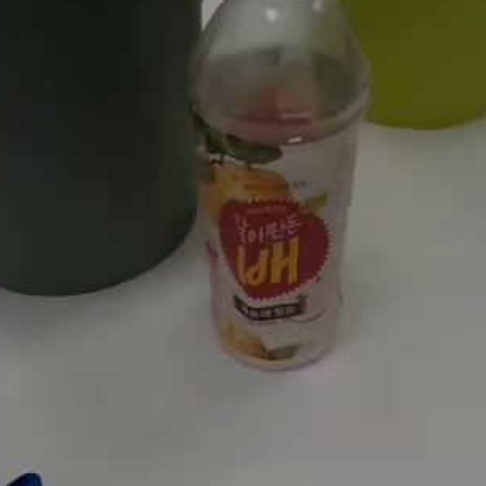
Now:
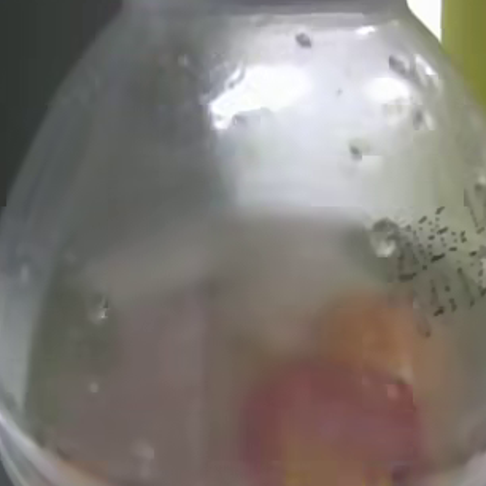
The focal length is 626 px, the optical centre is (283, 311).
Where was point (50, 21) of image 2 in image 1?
out of view
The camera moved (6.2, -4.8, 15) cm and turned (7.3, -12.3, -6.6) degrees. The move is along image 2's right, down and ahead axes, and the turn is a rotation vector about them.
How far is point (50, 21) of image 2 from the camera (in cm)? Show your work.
Match in image 1: out of view, so can't triangulate
Depth by eye: about 11.3 cm
